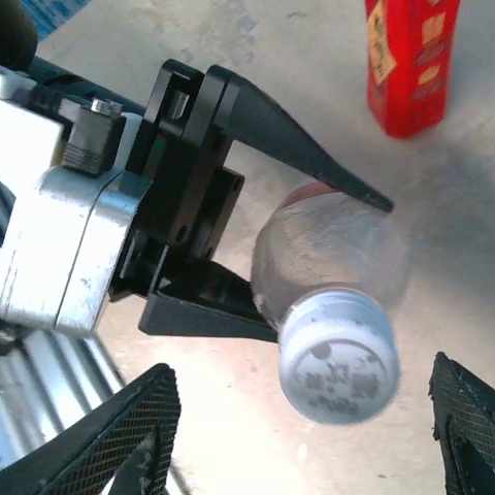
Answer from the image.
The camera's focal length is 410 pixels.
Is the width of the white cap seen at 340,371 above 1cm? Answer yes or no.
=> Yes
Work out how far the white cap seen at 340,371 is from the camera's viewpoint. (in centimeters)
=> Around 9.7cm
